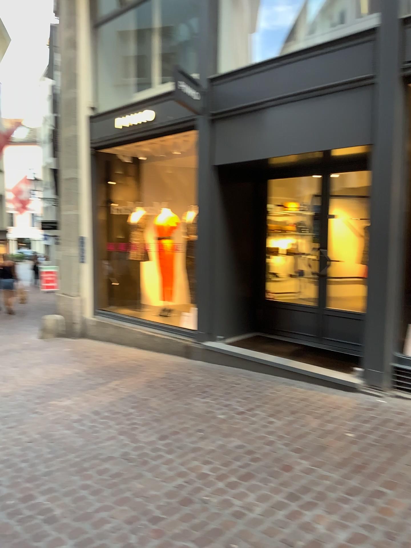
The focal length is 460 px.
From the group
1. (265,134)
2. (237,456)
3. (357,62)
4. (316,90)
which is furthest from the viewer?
(265,134)

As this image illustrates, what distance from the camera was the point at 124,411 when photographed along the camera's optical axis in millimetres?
3986

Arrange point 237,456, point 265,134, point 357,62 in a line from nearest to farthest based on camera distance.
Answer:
point 237,456 < point 357,62 < point 265,134

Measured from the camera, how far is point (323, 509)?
2.38 metres

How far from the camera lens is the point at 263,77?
4.91 metres

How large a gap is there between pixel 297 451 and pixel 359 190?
2.38 m

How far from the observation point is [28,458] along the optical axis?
3.16 m

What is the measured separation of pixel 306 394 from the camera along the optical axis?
4.20 meters

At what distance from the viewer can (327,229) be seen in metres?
4.53

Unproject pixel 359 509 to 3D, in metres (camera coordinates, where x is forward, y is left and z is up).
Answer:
(2.36, -0.80, -1.25)

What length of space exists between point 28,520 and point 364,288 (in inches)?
125

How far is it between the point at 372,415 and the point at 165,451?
5.52 ft

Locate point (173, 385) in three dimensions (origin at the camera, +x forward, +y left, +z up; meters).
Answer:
(4.66, 0.32, -1.20)

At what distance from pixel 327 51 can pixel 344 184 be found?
4.23 feet

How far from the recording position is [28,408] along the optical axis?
13.6ft

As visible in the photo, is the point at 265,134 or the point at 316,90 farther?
the point at 265,134

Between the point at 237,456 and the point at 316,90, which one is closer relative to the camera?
the point at 237,456

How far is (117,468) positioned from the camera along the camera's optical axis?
295cm

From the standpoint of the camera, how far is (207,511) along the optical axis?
8.02ft

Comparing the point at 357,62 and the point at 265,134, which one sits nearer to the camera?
the point at 357,62

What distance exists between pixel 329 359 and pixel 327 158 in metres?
2.06

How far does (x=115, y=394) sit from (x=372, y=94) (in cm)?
367

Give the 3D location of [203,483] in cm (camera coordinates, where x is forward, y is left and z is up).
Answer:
(272, 1, -129)
